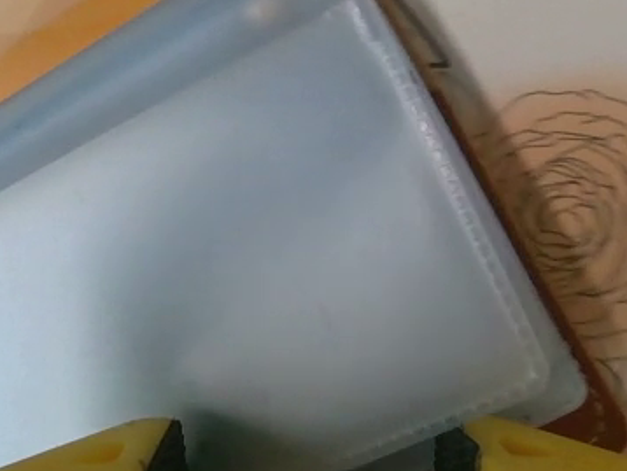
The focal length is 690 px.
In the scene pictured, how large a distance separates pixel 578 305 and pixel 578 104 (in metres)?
0.029

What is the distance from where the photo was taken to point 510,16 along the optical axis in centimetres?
9.4

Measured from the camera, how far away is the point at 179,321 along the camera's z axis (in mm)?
99

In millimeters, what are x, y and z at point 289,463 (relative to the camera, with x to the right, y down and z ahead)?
(-3, 33, 101)

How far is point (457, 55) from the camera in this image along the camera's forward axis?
0.312 feet

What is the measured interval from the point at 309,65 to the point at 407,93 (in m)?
0.014

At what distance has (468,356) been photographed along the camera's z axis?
0.098m

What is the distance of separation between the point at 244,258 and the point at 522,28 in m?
0.050

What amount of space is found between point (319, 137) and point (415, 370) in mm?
35

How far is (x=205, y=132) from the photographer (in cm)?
9.5

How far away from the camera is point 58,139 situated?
97 mm

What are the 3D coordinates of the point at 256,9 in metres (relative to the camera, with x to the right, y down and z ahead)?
(-0.008, -0.032, 0.093)

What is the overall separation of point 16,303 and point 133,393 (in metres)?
0.022

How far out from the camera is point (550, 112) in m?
0.095

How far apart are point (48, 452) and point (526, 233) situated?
69mm

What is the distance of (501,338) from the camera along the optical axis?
98 mm

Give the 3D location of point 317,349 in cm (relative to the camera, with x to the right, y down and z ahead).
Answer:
(0.1, 1.6, 9.8)

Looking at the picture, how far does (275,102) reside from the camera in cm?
9.4
